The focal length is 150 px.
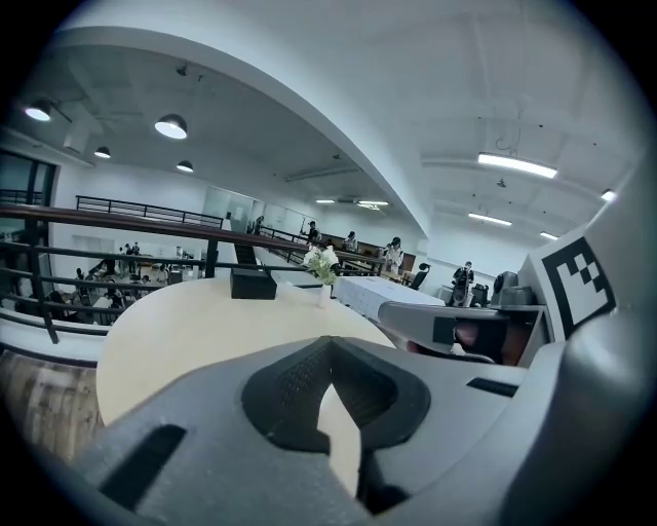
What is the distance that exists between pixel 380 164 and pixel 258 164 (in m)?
4.30

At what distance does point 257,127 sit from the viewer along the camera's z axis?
2531 millimetres

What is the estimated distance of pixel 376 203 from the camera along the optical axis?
455.9 cm

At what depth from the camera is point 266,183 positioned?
179.94 inches

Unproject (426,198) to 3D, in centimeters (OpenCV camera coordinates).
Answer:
(242.8, -153.3, 332.6)

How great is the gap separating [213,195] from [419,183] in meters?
5.35

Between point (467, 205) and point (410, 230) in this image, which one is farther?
point (410, 230)

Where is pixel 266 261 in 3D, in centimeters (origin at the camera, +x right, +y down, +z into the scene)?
(-183.5, 2.6, 440.6)

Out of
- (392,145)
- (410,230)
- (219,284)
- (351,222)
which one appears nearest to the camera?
(219,284)

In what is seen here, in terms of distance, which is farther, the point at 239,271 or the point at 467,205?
the point at 467,205

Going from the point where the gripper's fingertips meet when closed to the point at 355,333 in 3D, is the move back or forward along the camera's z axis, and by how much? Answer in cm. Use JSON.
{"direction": "forward", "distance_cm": 48.0}

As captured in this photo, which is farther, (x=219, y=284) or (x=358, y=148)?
(x=358, y=148)

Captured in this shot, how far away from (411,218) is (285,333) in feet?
10.89

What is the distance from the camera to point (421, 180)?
2.77m

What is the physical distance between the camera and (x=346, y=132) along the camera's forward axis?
109.2cm

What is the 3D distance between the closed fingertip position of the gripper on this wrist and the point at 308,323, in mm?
512

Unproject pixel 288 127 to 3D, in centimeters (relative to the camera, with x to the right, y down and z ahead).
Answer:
(-79.0, -266.1, 249.9)

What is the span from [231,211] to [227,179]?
0.97 meters

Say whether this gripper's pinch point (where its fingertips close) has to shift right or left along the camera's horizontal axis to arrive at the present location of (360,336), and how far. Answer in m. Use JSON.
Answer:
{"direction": "right", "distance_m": 0.121}

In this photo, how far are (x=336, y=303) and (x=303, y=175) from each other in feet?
15.95

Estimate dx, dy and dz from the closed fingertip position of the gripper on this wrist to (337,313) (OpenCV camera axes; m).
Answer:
(0.034, 0.204, 0.614)

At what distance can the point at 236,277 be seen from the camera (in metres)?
0.61

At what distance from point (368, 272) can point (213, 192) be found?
474.6 cm

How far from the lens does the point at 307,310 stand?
0.68m

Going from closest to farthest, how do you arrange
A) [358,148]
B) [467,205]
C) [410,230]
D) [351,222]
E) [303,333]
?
1. [303,333]
2. [358,148]
3. [467,205]
4. [410,230]
5. [351,222]

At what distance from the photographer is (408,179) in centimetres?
227.3

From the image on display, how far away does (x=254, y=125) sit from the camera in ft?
8.08
